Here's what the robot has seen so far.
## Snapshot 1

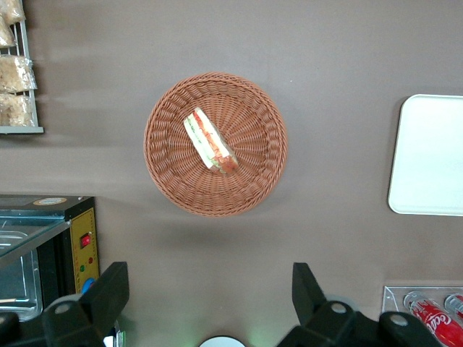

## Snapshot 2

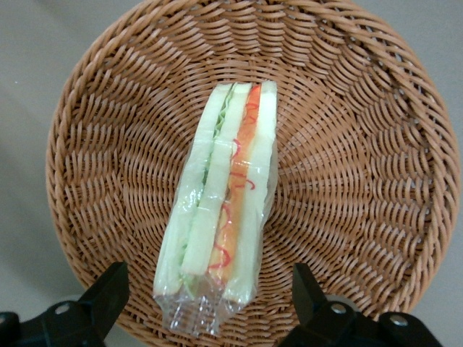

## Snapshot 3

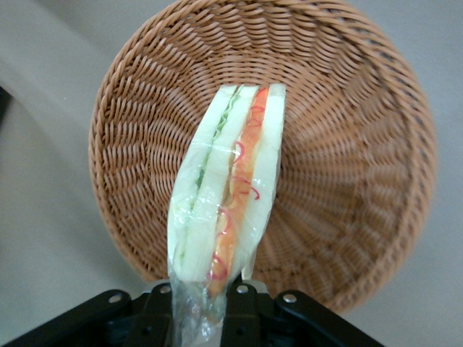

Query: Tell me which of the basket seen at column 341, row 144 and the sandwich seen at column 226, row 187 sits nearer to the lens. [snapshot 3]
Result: sandwich
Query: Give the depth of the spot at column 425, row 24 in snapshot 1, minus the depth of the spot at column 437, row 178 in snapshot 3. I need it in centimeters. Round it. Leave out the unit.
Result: 33
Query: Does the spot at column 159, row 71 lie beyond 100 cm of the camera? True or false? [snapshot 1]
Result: false
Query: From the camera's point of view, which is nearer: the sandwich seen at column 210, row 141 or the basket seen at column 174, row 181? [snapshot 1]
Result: sandwich
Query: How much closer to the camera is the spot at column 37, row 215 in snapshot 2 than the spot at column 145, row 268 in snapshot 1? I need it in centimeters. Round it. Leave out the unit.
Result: 39
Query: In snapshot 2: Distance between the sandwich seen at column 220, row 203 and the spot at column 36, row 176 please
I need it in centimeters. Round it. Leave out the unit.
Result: 23
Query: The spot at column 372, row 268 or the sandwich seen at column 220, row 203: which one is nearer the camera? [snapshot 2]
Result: sandwich seen at column 220, row 203
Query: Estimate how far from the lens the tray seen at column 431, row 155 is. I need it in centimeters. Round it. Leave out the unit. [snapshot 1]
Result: 62
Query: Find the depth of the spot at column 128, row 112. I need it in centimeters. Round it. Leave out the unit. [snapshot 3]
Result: 27
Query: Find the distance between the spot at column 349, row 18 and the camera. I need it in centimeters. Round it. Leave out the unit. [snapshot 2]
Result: 17
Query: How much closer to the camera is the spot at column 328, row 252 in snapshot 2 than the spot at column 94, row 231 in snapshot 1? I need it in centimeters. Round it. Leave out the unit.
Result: 41
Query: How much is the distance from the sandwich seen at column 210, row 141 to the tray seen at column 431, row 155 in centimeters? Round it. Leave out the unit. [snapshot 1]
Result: 49
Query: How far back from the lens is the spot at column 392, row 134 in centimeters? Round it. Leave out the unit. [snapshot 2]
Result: 19
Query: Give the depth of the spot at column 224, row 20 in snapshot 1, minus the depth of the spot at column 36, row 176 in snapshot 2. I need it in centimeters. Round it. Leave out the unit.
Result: 30
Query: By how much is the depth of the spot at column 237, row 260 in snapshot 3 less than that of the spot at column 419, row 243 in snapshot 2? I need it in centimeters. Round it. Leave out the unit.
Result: 6
